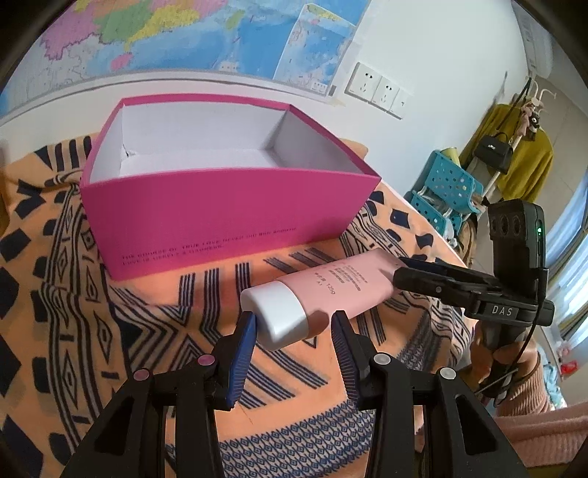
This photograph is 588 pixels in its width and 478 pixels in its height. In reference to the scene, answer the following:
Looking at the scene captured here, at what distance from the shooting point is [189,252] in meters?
0.19

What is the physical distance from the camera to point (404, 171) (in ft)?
2.47

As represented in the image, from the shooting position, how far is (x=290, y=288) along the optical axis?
129 mm

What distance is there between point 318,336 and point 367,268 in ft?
0.26

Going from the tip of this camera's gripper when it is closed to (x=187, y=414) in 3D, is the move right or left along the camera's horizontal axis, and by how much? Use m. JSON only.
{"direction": "left", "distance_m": 0.031}

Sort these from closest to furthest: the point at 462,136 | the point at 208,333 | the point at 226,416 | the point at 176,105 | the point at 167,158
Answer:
the point at 226,416, the point at 208,333, the point at 176,105, the point at 167,158, the point at 462,136

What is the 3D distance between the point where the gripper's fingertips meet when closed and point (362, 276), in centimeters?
6.2

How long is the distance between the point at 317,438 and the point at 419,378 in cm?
11.9

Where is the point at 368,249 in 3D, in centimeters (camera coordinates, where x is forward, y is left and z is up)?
(31.9, -10.8, 1.4)

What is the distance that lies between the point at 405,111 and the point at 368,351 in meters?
0.70

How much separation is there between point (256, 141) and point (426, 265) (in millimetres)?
351

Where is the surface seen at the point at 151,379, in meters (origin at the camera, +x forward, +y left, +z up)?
(0.060, 0.051, -0.043)

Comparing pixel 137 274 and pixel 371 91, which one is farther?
pixel 371 91

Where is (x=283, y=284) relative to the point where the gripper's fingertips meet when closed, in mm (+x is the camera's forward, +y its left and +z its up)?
(2, 7, 20)

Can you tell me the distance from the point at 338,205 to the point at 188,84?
315 millimetres

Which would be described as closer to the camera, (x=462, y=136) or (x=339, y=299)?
(x=339, y=299)

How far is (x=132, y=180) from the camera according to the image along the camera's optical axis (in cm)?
10.7

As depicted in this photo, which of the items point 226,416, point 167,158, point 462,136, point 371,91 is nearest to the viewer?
point 226,416

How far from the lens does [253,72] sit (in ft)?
0.95

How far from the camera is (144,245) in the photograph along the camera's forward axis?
15.1cm

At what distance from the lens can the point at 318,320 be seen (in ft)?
0.41

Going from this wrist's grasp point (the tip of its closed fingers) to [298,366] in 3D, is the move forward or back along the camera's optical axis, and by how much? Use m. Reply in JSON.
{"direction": "forward", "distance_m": 0.044}

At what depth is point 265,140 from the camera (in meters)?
0.39

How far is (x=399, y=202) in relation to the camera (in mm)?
487

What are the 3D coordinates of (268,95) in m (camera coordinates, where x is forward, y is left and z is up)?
(0.343, 0.050, 0.306)

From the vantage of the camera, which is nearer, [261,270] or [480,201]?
[261,270]
